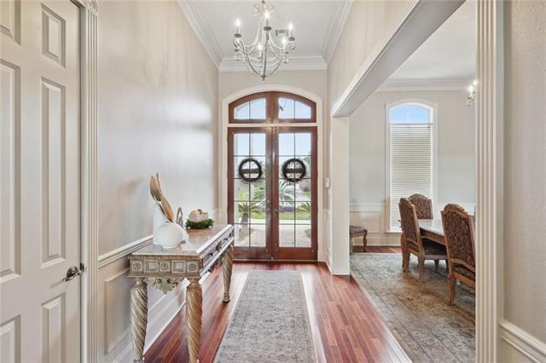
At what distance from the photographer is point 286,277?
4328 mm

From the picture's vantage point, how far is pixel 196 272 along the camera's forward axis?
6.96 feet

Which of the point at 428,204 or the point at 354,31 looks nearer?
the point at 354,31

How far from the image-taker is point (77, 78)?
1.74 metres

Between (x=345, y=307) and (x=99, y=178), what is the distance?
9.06 feet

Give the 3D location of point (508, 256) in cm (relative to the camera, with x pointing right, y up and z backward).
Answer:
(80, -26, -102)

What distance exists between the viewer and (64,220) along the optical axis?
1650 mm

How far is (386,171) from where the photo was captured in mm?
6207

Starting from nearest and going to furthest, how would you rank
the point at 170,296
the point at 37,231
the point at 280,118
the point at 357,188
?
the point at 37,231, the point at 170,296, the point at 280,118, the point at 357,188

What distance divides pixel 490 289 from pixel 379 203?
535 cm

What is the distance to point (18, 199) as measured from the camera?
1352mm

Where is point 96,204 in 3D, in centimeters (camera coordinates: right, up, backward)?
(-108, -14, -184)

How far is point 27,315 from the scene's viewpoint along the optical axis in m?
1.39

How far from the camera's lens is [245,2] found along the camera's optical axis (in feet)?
11.4

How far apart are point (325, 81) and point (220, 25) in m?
1.99

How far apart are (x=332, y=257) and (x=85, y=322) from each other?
11.2 ft

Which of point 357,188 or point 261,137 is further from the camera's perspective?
point 357,188

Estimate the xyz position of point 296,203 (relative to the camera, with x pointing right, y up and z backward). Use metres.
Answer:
(0.41, -0.38, -5.20)

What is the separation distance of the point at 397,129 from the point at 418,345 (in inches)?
182

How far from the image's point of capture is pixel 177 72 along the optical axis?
3248 millimetres

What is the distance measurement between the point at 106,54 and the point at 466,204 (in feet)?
21.7

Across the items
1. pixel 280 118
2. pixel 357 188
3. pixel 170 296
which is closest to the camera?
pixel 170 296

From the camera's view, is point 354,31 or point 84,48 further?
point 354,31
